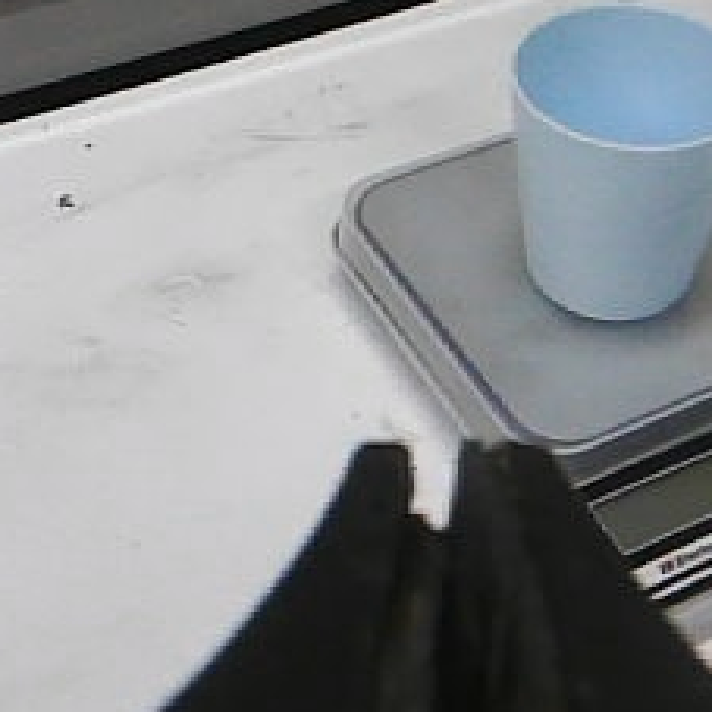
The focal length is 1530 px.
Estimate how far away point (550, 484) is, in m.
0.112
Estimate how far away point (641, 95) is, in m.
0.506
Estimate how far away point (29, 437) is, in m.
0.508
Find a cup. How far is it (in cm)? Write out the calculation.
Location: (632, 92)
Edge pixels: (635, 7), (635, 318)
Apparent span = 318 - 7 = 311 px
True span ≈ 10.0 cm
Depth = focal length · true span / apparent span = 1530 · 10.0 / 311 = 49.2 cm
